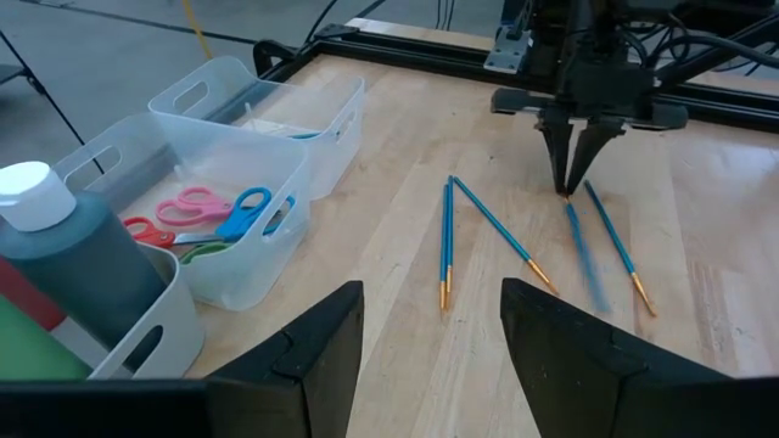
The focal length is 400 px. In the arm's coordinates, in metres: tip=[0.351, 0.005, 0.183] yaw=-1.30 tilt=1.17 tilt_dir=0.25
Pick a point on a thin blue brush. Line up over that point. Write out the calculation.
Thin blue brush: at (586, 257)
Going straight down, the gripper lands: below the picture
Gap right in the picture ~ 0.177 m
Gap up in the picture ~ 0.179 m
Picture right, in the arm's axes = (cos(yaw), sin(yaw)) = (cos(-1.30), sin(-1.30)) = (0.267, -0.964)
Picture up, in the arm's axes = (-sin(yaw), cos(yaw)) = (0.964, 0.267)
Move = gap right * picture right + gap up * picture up = 0.177 * (0.267, -0.964) + 0.179 * (0.964, 0.267) = (0.220, -0.123) m
Target = tip + move = (0.351, 0.005) + (0.220, -0.123) = (0.571, -0.118) m
Distance to move = sqrt(0.220**2 + (-0.123)**2) = 0.252 m
Lined up to begin with (within 0.02 m)? 0.252 >= 0.02, so no
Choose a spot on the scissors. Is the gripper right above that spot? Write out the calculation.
Scissors: at (203, 207)
Going straight down, the gripper lands: below the picture
Gap right in the picture ~ -0.189 m
Gap up in the picture ~ 0.227 m
Picture right, in the arm's axes = (cos(yaw), sin(yaw)) = (cos(-1.30), sin(-1.30)) = (0.267, -0.964)
Picture up, in the arm's axes = (-sin(yaw), cos(yaw)) = (0.964, 0.267)
Move = gap right * picture right + gap up * picture up = -0.189 * (0.267, -0.964) + 0.227 * (0.964, 0.267) = (0.168, 0.243) m
Target = tip + move = (0.351, 0.005) + (0.168, 0.243) = (0.519, 0.248) m
Distance to move = sqrt(0.168**2 + 0.243**2) = 0.295 m
Lined up (within 0.02 m)? 0.295 >= 0.02, so no
